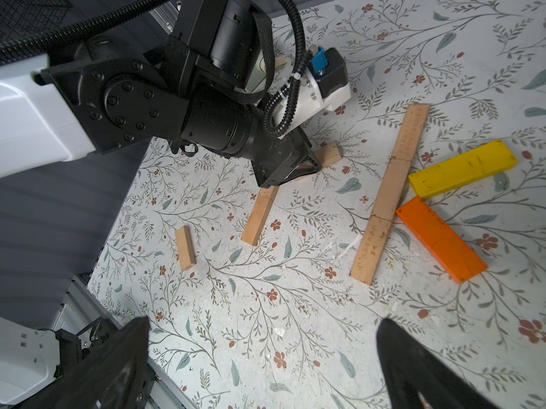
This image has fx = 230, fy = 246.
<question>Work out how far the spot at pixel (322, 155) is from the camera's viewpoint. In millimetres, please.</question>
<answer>~356 millimetres</answer>
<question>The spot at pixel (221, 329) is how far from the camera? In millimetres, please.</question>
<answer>~354 millimetres</answer>
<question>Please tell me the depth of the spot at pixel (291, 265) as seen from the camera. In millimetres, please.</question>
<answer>~333 millimetres</answer>
